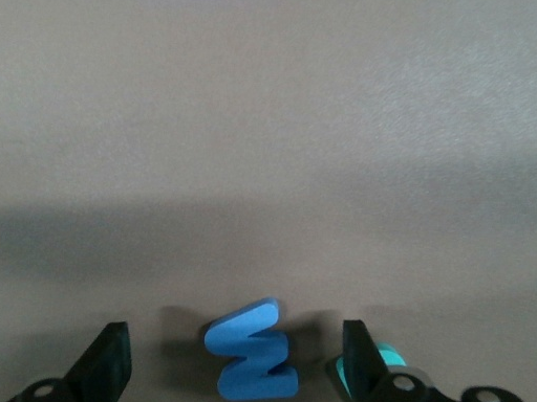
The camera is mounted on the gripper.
[request] Give the sideways, vertical and forward/back distances from the fingertips to the small blue foam letter.
[reply] right by 0.8 centimetres, down by 1.8 centimetres and back by 0.2 centimetres
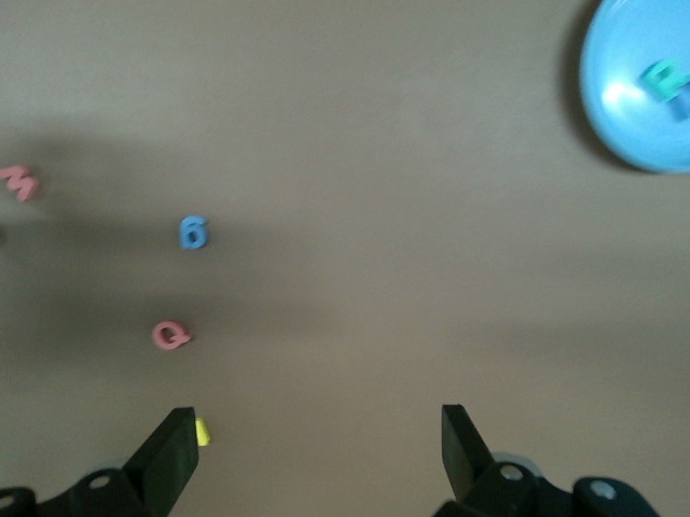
[request] Give the sideways, vertical and forward/back distances from the fingertips to the blue plate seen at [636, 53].
A: right by 27.8 centimetres, up by 22.3 centimetres and forward by 24.0 centimetres
B: left by 27.8 centimetres, down by 22.3 centimetres and forward by 24.0 centimetres
C: right by 27.8 centimetres, down by 22.3 centimetres and forward by 24.0 centimetres
D: left by 27.8 centimetres, up by 22.3 centimetres and forward by 24.0 centimetres
[reply] A
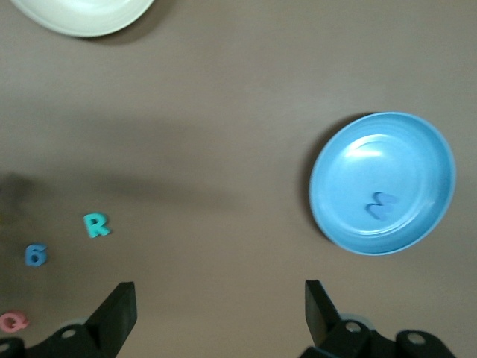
[request] Give the sideways, vertical and forward/back distances from the fingertips to the blue plate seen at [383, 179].
A: right by 21.4 centimetres, up by 3.3 centimetres and forward by 24.2 centimetres
B: right by 21.4 centimetres, down by 3.3 centimetres and forward by 24.2 centimetres
C: left by 21.4 centimetres, down by 3.3 centimetres and forward by 24.2 centimetres
D: left by 21.4 centimetres, up by 3.3 centimetres and forward by 24.2 centimetres
[reply] A
